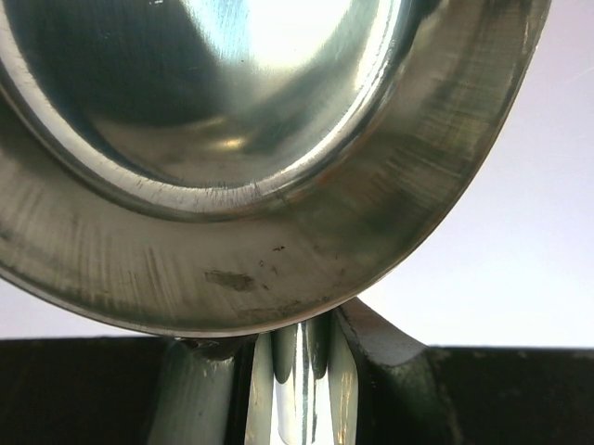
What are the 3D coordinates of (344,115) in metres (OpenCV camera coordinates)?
(0.014, -0.039, 0.126)

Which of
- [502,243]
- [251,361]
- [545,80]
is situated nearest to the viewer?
[251,361]

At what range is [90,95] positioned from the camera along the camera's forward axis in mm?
98

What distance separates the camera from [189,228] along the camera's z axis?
0.104 metres

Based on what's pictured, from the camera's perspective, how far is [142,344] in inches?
1.54

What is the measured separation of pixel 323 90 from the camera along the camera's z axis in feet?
0.409

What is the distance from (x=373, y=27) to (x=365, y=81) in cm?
1.7

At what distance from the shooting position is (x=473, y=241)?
39.2cm

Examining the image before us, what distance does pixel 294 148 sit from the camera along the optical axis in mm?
124

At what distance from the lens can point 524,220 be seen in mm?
365

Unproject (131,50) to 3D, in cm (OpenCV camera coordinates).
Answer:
(-4.9, -5.0, 10.2)

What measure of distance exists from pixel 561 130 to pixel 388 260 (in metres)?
0.319

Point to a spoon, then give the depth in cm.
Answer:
(279, 205), 12.0 cm

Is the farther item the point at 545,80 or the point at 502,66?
the point at 545,80

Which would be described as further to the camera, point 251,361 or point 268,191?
point 268,191

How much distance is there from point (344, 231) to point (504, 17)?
7.9 cm

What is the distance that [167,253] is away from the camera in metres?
0.093

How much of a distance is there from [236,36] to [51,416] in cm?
11.1
